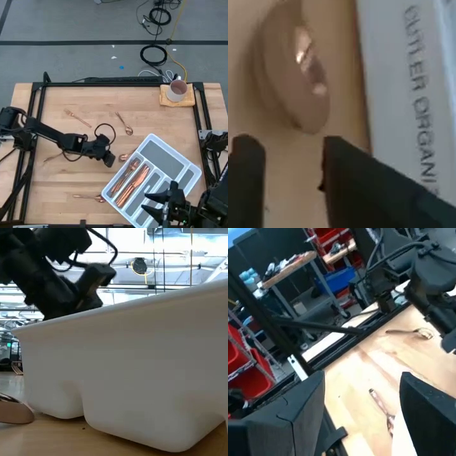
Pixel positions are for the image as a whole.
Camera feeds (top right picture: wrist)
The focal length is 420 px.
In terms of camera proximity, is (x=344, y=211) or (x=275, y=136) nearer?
(x=344, y=211)

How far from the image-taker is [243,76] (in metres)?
0.151

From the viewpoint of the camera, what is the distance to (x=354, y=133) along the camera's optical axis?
0.622ft

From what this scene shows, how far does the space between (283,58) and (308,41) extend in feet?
0.044

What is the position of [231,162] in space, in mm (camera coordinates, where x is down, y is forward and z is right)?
(10, 85, -23)

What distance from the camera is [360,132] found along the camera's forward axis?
0.192 metres

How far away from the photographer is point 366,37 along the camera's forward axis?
18.4cm

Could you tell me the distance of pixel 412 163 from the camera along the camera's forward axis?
16.7 centimetres

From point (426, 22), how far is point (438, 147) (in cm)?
4.6

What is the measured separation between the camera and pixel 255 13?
158 millimetres

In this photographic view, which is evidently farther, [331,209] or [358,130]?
[358,130]

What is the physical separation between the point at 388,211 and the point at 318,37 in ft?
0.398

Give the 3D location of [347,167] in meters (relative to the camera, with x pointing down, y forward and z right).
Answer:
(0.010, 0.086, 0.001)

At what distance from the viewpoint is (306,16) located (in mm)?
176

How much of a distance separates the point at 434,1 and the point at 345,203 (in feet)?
0.328

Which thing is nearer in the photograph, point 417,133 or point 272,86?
point 272,86

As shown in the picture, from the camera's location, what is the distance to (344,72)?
0.189m
